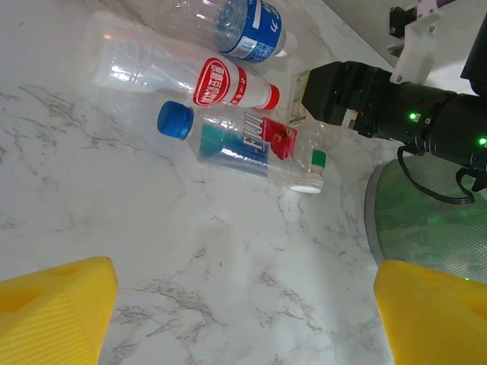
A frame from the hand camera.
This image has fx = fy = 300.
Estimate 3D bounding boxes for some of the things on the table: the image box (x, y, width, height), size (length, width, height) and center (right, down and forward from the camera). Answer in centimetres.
- clear plastic bottle: [84, 11, 195, 99]; [19.8, 4.7, 6.3]; [-4.2, -9.2, 28.3] cm

